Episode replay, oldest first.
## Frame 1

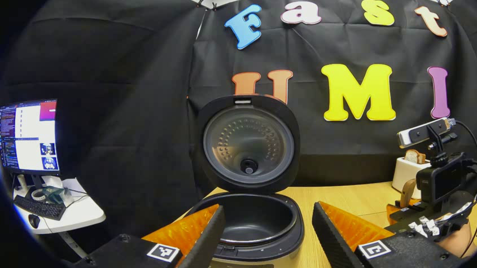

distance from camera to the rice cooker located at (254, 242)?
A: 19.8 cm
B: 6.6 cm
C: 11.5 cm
A
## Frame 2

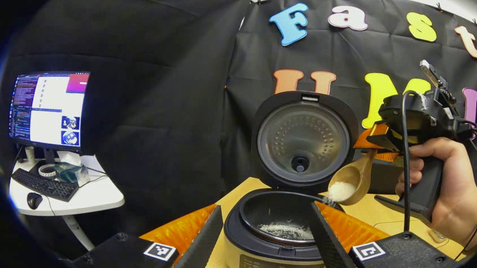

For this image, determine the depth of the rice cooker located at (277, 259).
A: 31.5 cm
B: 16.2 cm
B
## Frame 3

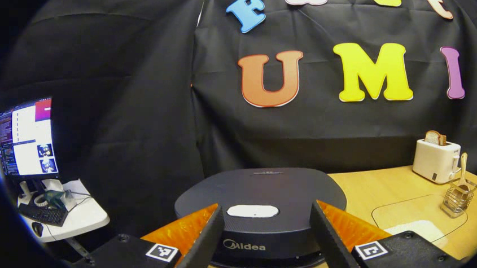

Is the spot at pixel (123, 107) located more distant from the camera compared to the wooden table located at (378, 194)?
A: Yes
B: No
A
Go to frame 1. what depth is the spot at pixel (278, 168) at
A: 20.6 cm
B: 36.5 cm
B
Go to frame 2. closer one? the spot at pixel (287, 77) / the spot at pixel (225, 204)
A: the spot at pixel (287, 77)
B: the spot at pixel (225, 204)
B
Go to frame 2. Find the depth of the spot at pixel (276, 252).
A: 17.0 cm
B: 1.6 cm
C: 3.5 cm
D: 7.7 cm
A
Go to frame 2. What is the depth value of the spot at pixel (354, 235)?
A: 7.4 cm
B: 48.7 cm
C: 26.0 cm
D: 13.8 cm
A
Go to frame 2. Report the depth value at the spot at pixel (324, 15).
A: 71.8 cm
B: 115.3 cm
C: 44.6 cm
A
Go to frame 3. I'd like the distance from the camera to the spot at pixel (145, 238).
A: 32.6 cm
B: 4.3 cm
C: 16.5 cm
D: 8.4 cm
D
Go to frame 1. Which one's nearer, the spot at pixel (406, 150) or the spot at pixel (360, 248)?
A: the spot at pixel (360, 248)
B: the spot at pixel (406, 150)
A
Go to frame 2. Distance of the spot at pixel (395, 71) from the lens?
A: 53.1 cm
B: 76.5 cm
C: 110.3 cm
A
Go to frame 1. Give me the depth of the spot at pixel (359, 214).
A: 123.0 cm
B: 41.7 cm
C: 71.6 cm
B
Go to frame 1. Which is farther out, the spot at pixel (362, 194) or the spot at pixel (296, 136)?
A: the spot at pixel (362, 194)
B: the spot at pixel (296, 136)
A
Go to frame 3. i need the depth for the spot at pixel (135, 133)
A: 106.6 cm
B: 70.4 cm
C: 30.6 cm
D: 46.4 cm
B
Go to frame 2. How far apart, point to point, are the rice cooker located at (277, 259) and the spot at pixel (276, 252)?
1.1 cm
